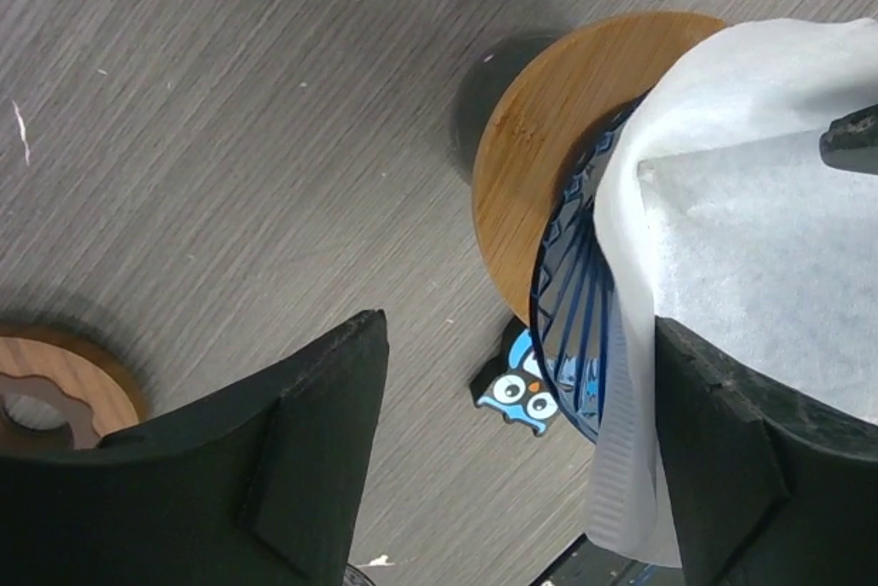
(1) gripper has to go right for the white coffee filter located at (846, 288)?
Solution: yep
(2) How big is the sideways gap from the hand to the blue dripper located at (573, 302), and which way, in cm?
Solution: 1.2 centimetres right
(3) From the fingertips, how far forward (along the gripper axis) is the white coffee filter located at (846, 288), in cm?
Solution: 0.5 centimetres
